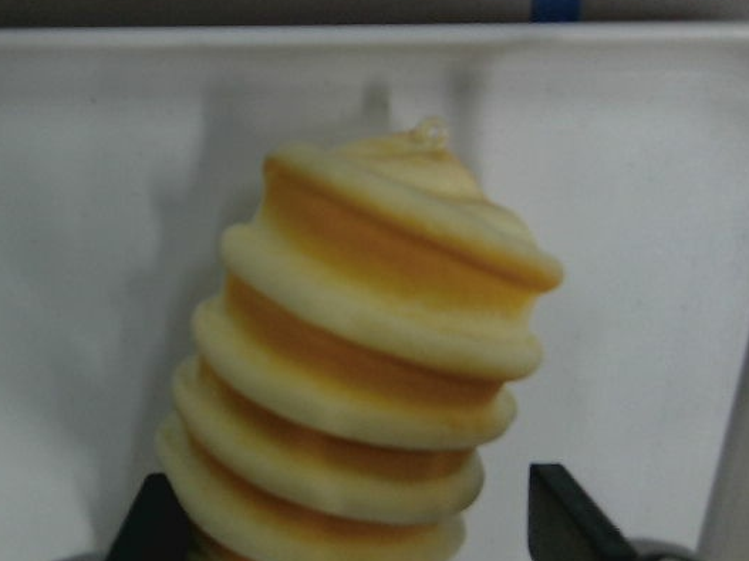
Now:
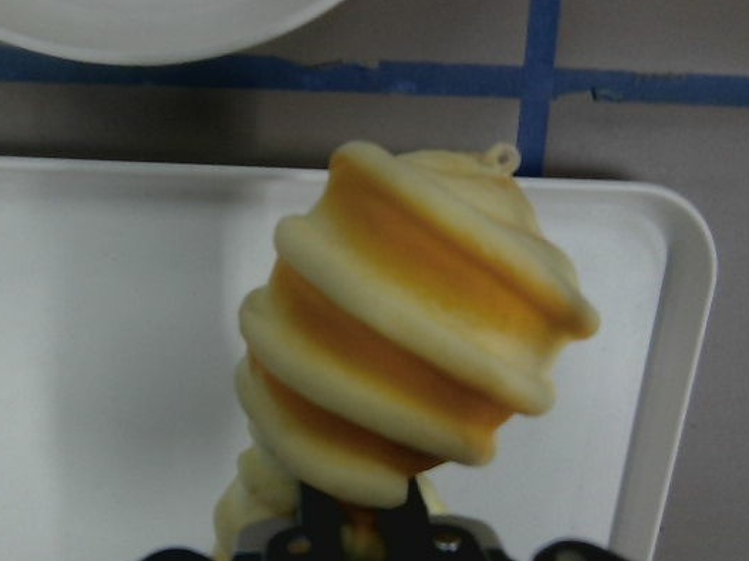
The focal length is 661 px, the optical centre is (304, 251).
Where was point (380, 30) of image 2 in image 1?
out of view
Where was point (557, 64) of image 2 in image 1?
out of view
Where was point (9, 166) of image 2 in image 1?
out of view
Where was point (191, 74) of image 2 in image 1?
out of view
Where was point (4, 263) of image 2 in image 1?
out of view
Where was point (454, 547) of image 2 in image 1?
on the gripper
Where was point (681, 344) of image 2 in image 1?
out of view
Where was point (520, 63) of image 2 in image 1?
out of view
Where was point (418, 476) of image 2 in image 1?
on the gripper
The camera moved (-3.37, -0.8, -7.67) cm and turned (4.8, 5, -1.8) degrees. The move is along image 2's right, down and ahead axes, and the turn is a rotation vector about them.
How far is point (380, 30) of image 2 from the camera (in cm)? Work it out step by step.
Match in image 1: out of view, so can't triangulate
Estimated depth ≈ 20.3 cm
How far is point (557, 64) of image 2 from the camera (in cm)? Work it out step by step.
Match in image 1: out of view, so can't triangulate
Estimated depth ≈ 21.0 cm
